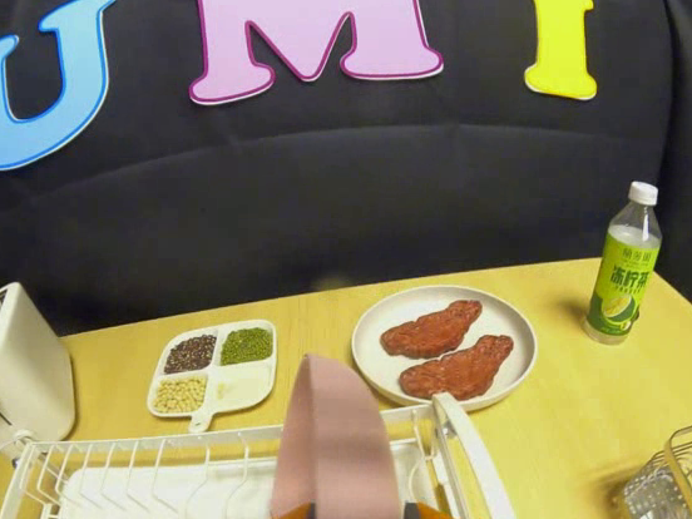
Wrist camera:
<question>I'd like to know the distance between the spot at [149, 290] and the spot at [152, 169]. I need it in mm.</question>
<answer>210 mm</answer>
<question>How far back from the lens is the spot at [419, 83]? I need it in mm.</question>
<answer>527 mm</answer>
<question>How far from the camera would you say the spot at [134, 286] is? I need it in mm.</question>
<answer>574 mm</answer>
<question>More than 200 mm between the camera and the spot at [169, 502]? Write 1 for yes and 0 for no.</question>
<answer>1</answer>
